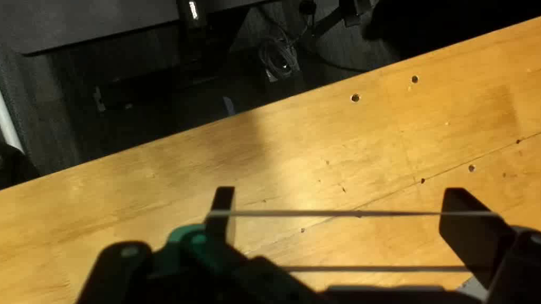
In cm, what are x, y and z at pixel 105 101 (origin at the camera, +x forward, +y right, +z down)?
(108.0, -46.2, -14.3)

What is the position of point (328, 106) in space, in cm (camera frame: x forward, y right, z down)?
(43.8, 6.6, -5.2)

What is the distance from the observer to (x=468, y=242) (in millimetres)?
140

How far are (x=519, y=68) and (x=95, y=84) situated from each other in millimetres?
1002

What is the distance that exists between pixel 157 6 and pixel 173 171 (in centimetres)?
17.4

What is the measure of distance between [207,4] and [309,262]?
0.303 m

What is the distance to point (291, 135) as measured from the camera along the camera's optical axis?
1.401 ft

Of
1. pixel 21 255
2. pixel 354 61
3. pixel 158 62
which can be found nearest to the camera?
pixel 21 255

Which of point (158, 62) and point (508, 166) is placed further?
point (158, 62)

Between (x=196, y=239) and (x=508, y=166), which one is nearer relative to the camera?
(x=196, y=239)

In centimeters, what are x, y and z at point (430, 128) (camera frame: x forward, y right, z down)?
(46.9, 19.3, -2.8)

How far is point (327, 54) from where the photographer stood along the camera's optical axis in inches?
49.07

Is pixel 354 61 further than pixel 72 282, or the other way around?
pixel 354 61

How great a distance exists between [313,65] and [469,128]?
0.803 metres

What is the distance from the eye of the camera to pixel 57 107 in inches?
41.75

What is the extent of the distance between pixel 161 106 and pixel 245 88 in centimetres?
25.7

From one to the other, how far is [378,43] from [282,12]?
337 mm

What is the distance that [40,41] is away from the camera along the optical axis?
0.377 m

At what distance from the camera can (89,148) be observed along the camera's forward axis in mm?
1077

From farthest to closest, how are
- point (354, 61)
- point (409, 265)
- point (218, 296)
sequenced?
point (354, 61) → point (409, 265) → point (218, 296)

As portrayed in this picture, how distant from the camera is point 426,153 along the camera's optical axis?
467 mm

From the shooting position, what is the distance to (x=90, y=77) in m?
1.079

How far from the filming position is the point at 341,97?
44.1 centimetres
